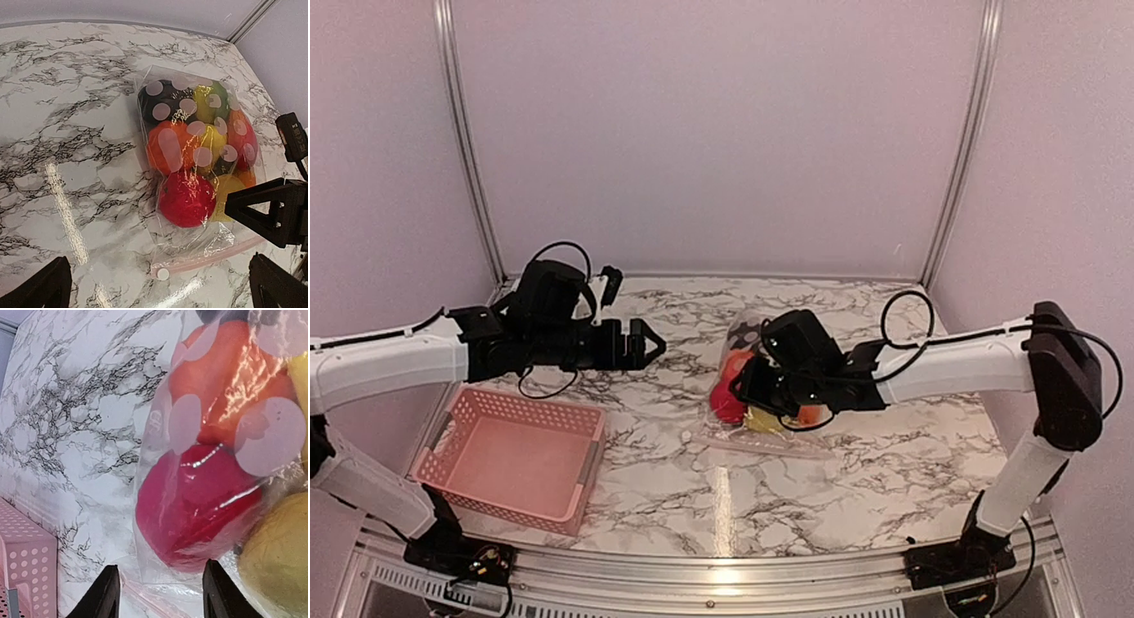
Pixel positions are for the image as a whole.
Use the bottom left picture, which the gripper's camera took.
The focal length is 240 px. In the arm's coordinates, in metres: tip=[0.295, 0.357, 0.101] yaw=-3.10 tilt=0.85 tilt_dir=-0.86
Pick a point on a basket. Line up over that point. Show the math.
Basket: pixel (9, 566)
Going straight down, the gripper lands at: (186, 561)
Offset right in the picture ≈ -0.220 m
Offset up in the picture ≈ -0.057 m
Picture right, in the arm's axes = (cos(yaw), sin(yaw)) = (cos(-3.10), sin(-3.10)) = (-0.999, -0.042)
Picture up, in the arm's axes = (-sin(yaw), cos(yaw)) = (0.042, -0.999)
Move = offset right * picture right + offset up * picture up = -0.220 * (-0.999, -0.042) + (-0.057) * (0.042, -0.999) = (0.217, 0.066) m
Goal = tip + move = (0.295, 0.357) + (0.217, 0.066) = (0.512, 0.423) m
Distance to move = sqrt(0.217^2 + 0.066^2) = 0.227 m
Lined up to begin with (within 0.02 m)? 0.227 >= 0.02, so no
